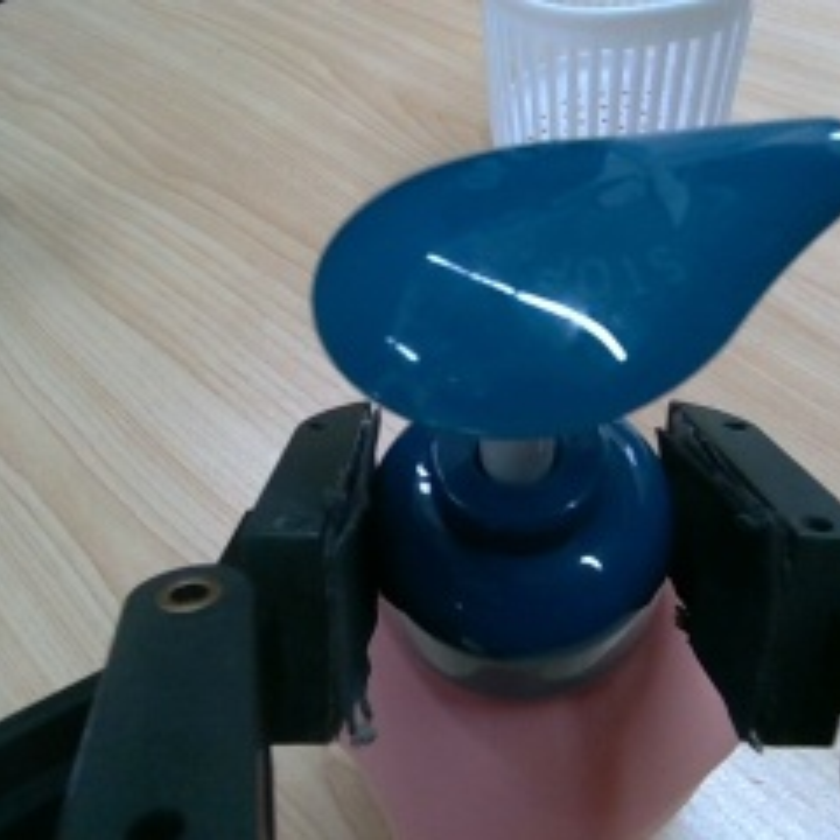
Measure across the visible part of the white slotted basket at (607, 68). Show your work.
Actual size ≈ 8.6 cm
Opposite edges: (488, 73), (736, 73)
Size in the image = 736 - 488 = 248 px
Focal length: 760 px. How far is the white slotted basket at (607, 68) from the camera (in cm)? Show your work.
Distance from the camera = focal length * actual size / size in the image = 760 * 8.6 / 248 = 26.4 cm
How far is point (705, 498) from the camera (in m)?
0.089
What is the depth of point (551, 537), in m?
0.084
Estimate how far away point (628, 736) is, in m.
0.099
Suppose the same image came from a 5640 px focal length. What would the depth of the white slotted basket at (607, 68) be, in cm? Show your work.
Distance from the camera = focal length * actual size / size in the image = 5640 * 8.6 / 248 = 195.6 cm
